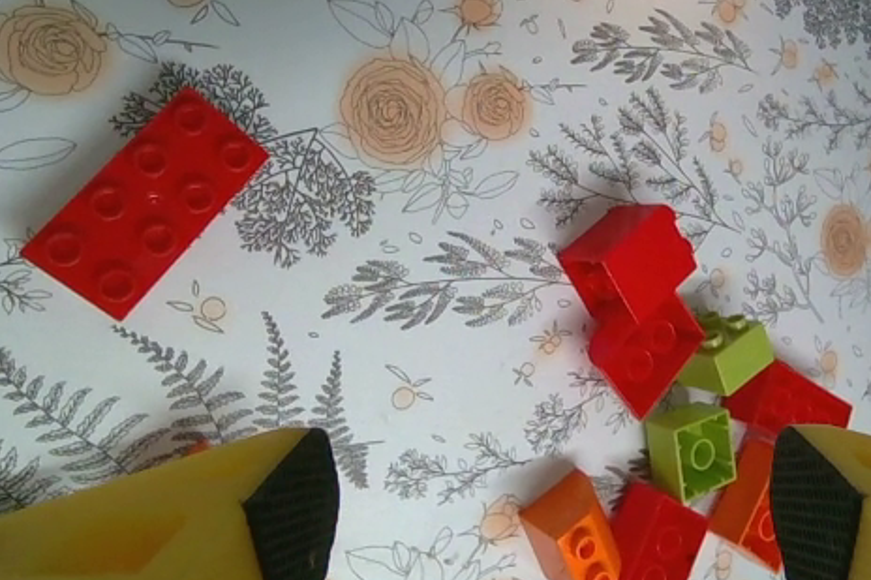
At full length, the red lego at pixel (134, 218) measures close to 2.4 inches.
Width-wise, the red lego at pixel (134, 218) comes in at 1.2 inches.
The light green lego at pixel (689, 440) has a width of 1.5 inches.
